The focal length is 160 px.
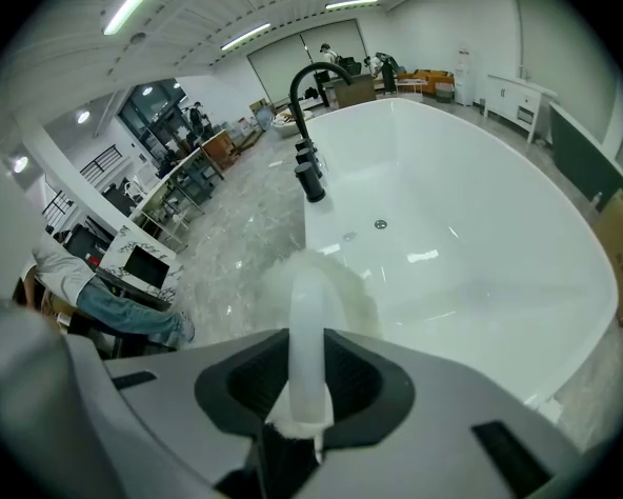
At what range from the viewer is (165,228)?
1.470m

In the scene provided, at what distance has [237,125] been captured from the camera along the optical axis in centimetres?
420.3

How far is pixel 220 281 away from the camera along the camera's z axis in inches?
45.29

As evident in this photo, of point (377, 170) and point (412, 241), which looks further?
point (377, 170)

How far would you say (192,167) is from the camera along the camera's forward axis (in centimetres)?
220.7

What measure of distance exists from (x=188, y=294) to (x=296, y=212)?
4.075 feet

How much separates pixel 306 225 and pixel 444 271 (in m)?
0.624

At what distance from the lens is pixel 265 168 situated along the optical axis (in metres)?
2.122

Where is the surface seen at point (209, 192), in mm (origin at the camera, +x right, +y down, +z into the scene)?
(-1902, -1089, 2580)

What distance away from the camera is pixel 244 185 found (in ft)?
6.767

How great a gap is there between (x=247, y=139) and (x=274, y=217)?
4.181 metres

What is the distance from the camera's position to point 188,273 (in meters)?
1.394

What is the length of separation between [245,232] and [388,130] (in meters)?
1.412

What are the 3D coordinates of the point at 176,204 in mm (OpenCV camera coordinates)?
(-2242, -756, 2100)

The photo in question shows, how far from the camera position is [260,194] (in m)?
1.709

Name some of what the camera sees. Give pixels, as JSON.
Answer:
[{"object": "white bathtub", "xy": [462, 244]}]

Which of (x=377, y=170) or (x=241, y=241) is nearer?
(x=377, y=170)

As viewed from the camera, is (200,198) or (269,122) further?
(269,122)
